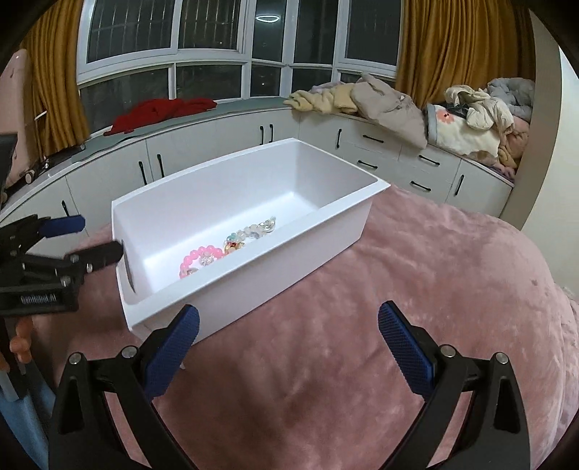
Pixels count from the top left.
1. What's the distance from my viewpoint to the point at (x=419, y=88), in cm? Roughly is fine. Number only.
109
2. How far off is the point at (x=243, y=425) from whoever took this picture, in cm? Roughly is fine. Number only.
13
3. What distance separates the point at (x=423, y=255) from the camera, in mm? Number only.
278
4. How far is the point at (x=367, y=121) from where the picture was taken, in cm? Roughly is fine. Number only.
111
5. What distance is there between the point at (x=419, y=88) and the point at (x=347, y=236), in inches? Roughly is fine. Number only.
62
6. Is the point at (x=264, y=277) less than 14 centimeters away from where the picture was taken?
Nope.
